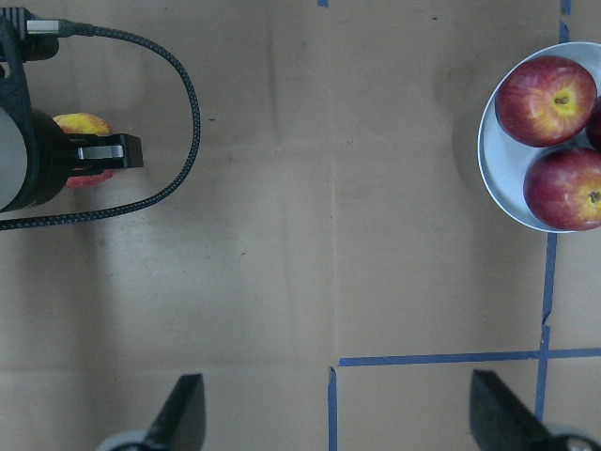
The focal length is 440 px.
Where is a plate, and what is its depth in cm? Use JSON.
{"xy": [505, 159], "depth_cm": 43.7}
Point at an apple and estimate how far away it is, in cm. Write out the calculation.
Position in the image: (546, 99)
Edges: (515, 69), (577, 132)
Apparent span = sqrt((577 - 515)**2 + (132 - 69)**2) = 88 px
True span ~ 7.6 cm
Depth = focal length * true span / apparent span = 440 * 7.6 / 88 = 38.0 cm
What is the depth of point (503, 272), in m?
0.466
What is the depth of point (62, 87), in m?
0.431
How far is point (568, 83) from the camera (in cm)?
36.3
